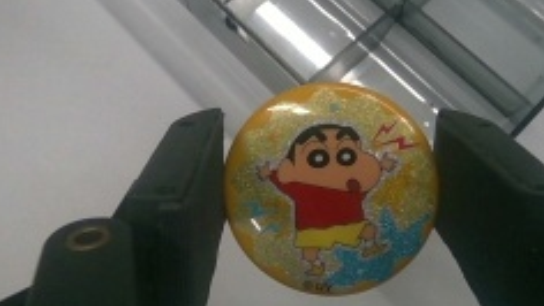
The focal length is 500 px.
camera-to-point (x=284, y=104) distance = 3.4 inches
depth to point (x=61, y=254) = 2.4 inches
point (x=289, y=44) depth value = 8.1 inches
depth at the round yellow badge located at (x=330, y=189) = 3.4 inches
